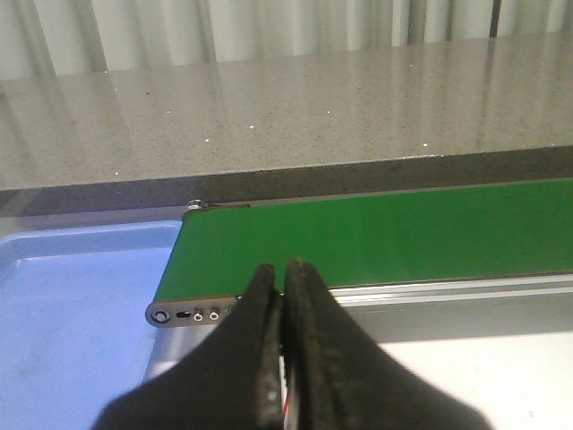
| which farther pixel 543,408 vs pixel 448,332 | Pixel 448,332 |
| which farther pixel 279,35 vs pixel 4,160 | Pixel 279,35 |
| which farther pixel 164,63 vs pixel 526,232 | Pixel 164,63 |
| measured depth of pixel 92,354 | 16.8 in |
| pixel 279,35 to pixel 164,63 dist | 11.9 in |
